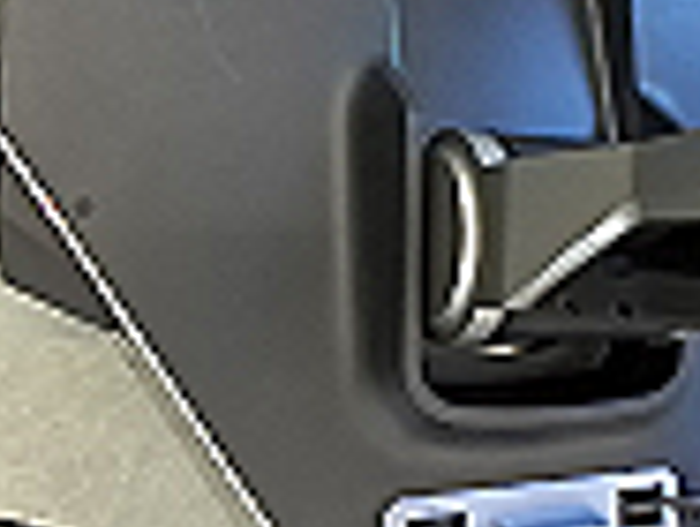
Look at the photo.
[request] Report the depth value at pixel (440, 237). Answer in cm. Round it. Tell me briefly.
[reply] Pixel (440, 237) is at a depth of 37 cm.
[request] What is the depth value of pixel (545, 161) (cm)? Round it. Tell me briefly.
[reply] From the lens, pixel (545, 161) is about 32 cm away.
[request] I need to know which is nearer the camera, pixel (297, 33) or pixel (139, 515). Tell me briefly.
[reply] Checking pixel (297, 33) against pixel (139, 515), the one with less depth is pixel (297, 33).
